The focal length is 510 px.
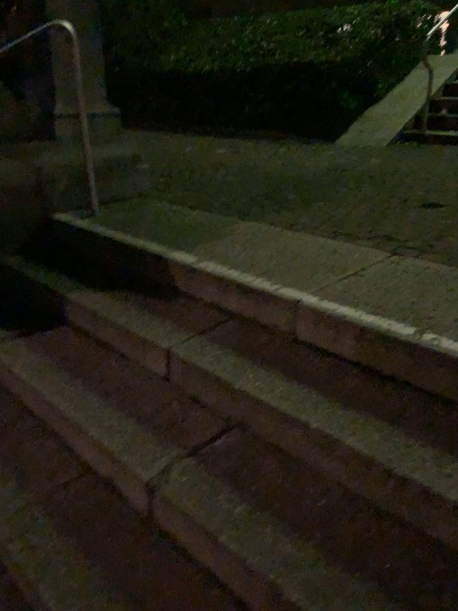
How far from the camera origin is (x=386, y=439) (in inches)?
48.8

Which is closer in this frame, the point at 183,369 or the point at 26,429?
the point at 183,369

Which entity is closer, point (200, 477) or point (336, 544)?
point (336, 544)

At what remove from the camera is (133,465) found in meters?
1.44

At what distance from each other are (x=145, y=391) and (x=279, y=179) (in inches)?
87.3

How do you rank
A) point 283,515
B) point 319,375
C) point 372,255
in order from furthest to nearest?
1. point 372,255
2. point 319,375
3. point 283,515

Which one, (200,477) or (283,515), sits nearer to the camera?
(283,515)

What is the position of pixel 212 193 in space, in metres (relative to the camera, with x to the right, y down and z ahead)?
(-0.10, -0.65, 3.14)

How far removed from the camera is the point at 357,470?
4.11 feet

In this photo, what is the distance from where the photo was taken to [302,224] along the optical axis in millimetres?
2508

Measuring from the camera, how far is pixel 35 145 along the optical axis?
8.92 ft

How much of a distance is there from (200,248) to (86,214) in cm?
92

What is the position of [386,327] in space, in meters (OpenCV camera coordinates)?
(0.47, 0.08, 1.49)

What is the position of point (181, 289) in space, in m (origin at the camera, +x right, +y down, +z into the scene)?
(-0.19, -0.04, 2.02)

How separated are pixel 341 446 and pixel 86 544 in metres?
0.72

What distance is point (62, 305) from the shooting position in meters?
2.20

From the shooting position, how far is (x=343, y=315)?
1.58 m

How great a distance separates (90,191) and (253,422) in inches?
75.9

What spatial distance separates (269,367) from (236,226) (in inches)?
37.8

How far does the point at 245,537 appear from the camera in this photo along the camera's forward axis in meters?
1.19

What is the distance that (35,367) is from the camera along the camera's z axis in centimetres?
193

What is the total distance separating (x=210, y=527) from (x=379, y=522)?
41 centimetres

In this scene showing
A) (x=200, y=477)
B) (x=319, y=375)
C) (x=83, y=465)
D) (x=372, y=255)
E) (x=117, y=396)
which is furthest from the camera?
(x=372, y=255)
